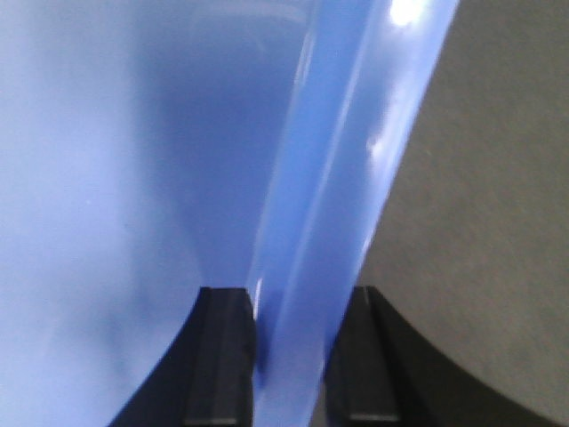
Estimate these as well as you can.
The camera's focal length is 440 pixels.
* **farther from camera (pixel <353, 52> vs pixel <77, 388>):** pixel <77, 388>
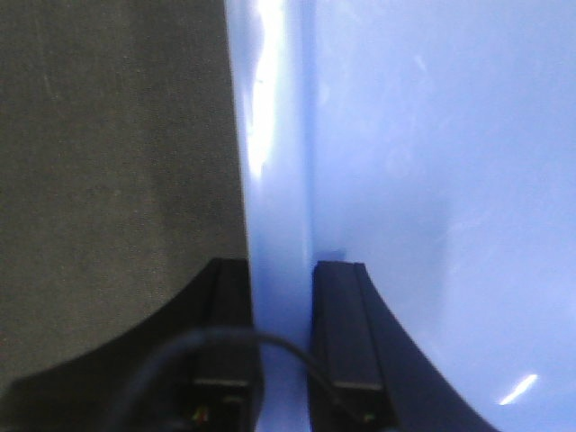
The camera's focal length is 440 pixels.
* **farther from camera (pixel <391, 49> vs pixel <222, 314>):** pixel <391, 49>
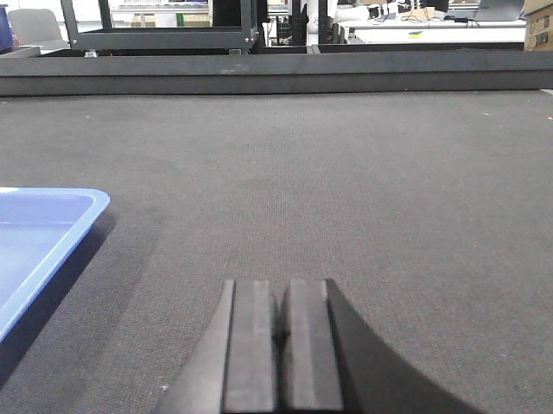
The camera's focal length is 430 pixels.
* **farther from camera (pixel <527, 37> vs pixel <303, 299>):** pixel <527, 37>
